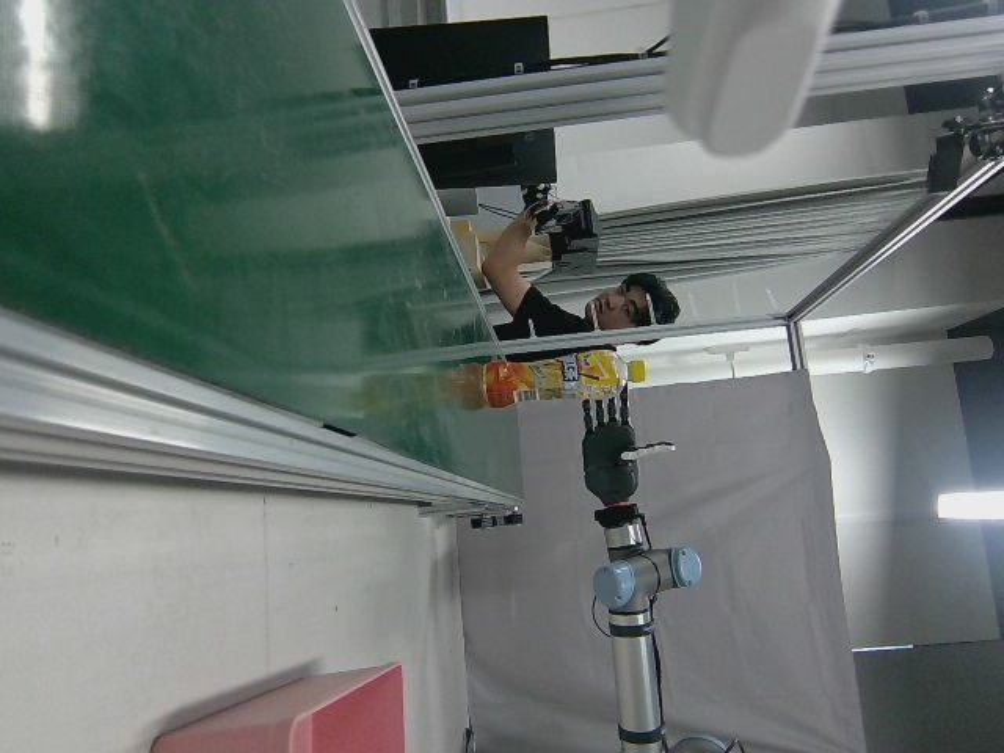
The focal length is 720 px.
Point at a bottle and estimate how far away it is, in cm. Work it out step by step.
Position in the image: (549, 380)
Edge pixels: (561, 357), (565, 398)
Size in the image = √((565 − 561)² + (398 − 357)²) = 41 px
True size ≈ 6.3 cm
Distance from the camera = focal length × true size / size in the image = 720 × 6.3 / 41 = 110.6 cm
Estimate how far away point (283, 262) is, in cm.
27.1
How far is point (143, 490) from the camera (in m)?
0.52
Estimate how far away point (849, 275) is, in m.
1.46
